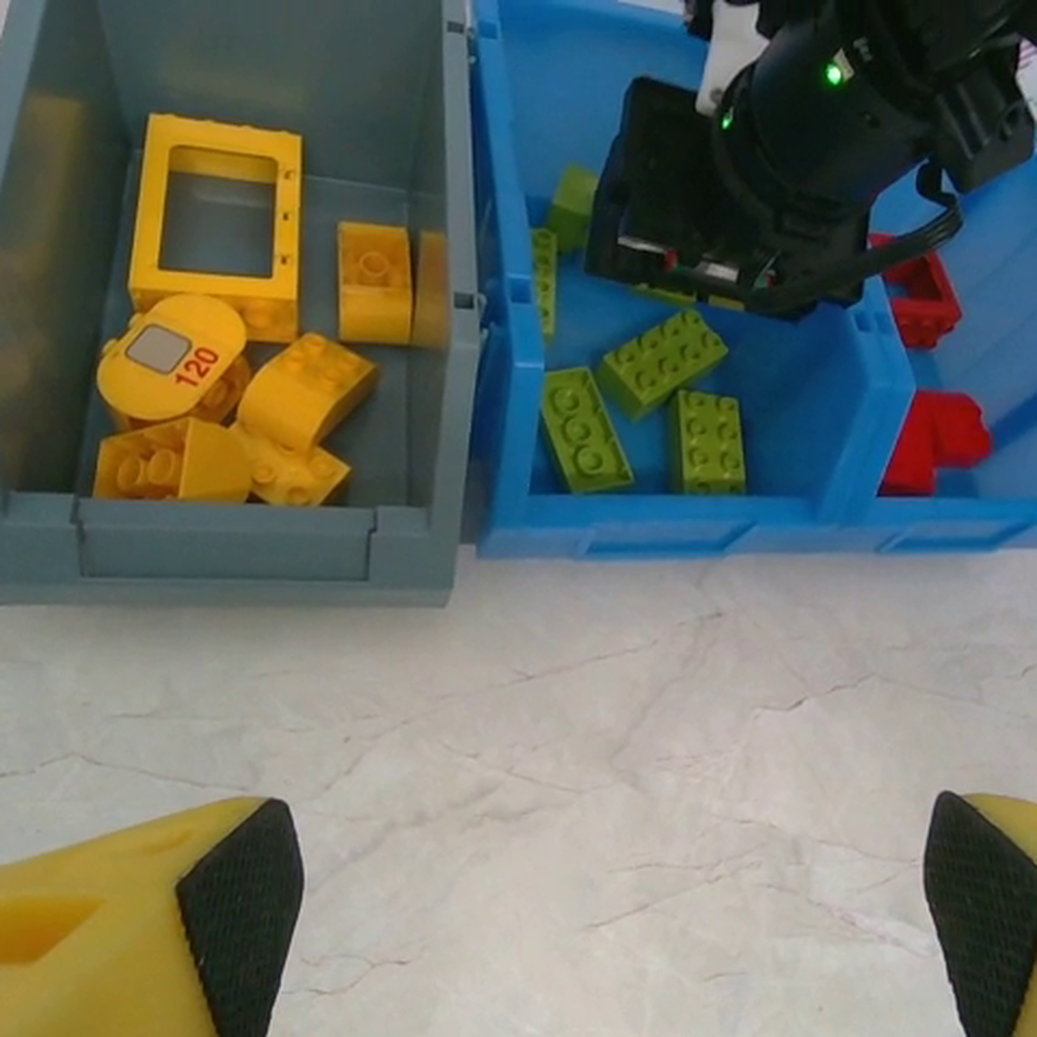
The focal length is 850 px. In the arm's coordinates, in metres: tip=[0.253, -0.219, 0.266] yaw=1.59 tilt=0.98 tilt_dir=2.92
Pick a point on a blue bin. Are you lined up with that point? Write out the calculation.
Blue bin: at (791, 526)
Where the gripper would land if it went straight down: (375, 930)
Error right in the picture ≈ 0.148 m
Error up in the picture ≈ 0.155 m
Picture right, in the arm's axes = (cos(yaw), sin(yaw)) = (cos(1.59), sin(1.59)) = (-0.019, 1.000)
Picture up, in the arm's axes = (-sin(yaw), cos(yaw)) = (-1.000, -0.019)
Move = error right × picture right + error up × picture up = 0.148 × (-0.019, 1.000) + 0.155 × (-1.000, -0.019) = (-0.158, 0.145) m
Target = tip + move = (0.253, -0.219) + (-0.158, 0.145) = (0.095, -0.074) m
Length of the move = √((-0.158)² + 0.145²) = 0.214 m
Lined up (within 0.02 m)? 0.214 ≥ 0.02, so no
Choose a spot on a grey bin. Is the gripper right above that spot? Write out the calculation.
Grey bin: at (253, 543)
Where the gripper would land if it went straight down: (375, 930)
Error right in the picture ≈ -0.060 m
Error up in the picture ≈ 0.115 m
Picture right, in the arm's axes = (cos(yaw), sin(yaw)) = (cos(1.59), sin(1.59)) = (-0.019, 1.000)
Picture up, in the arm's axes = (-sin(yaw), cos(yaw)) = (-1.000, -0.019)
Move = error right × picture right + error up × picture up = -0.060 × (-0.019, 1.000) + 0.115 × (-1.000, -0.019) = (-0.114, -0.062) m
Target = tip + move = (0.253, -0.219) + (-0.114, -0.062) = (0.139, -0.281) m
Length of the move = √((-0.114)² + (-0.062)²) = 0.130 m
Lined up (within 0.02 m)? 0.130 ≥ 0.02, so no
